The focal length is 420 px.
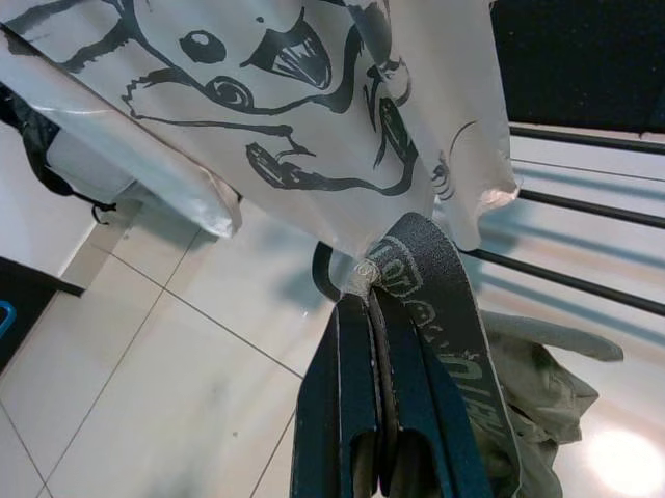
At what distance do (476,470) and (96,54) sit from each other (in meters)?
0.41

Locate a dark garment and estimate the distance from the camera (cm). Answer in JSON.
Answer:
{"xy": [446, 332], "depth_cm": 11.5}

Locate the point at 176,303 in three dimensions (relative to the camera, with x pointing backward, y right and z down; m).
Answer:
(-1.112, -0.410, 0.160)

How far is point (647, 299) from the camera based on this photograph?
60.3 centimetres

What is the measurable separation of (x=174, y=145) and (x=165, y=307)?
79.4cm

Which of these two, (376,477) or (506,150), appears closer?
(376,477)

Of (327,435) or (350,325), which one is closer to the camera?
(327,435)

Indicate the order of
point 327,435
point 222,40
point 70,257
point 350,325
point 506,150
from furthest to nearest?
point 70,257, point 506,150, point 222,40, point 350,325, point 327,435

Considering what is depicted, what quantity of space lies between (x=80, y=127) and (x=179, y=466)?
30.80 inches

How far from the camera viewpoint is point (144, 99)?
387 millimetres

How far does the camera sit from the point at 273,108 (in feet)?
1.32

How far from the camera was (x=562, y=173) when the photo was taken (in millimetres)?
763

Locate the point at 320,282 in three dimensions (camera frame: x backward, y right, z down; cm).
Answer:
(-81.5, -1.9, 7.7)

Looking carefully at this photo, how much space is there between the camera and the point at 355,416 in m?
0.07

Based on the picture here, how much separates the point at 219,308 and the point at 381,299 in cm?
98.3

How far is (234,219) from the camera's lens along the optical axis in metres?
0.52

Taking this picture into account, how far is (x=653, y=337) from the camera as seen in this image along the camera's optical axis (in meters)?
0.59

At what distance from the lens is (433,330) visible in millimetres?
115
